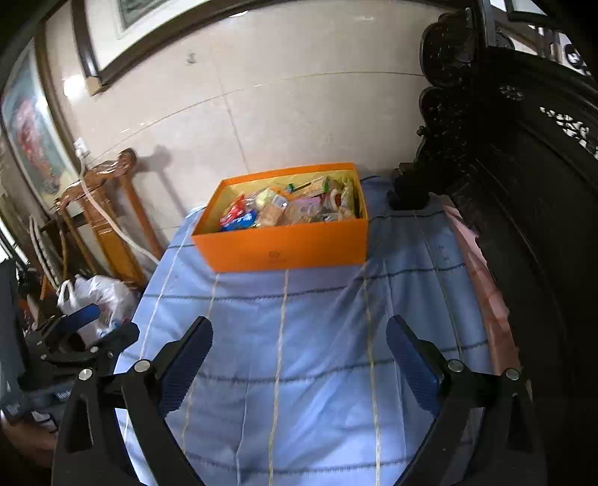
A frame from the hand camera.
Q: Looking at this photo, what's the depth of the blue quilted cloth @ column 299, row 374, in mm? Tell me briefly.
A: The camera is 321 millimeters from the blue quilted cloth @ column 299, row 374.
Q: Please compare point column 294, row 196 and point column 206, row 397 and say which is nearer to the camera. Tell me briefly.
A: Point column 206, row 397 is closer to the camera.
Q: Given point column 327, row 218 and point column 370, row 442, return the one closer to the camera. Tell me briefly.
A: Point column 370, row 442, I think.
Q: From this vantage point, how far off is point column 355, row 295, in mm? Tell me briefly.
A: Somewhere near 396 millimeters.
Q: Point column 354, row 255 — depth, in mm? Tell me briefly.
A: 416 millimeters or so.
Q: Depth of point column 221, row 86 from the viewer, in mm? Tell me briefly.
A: The camera is 411 millimeters from point column 221, row 86.
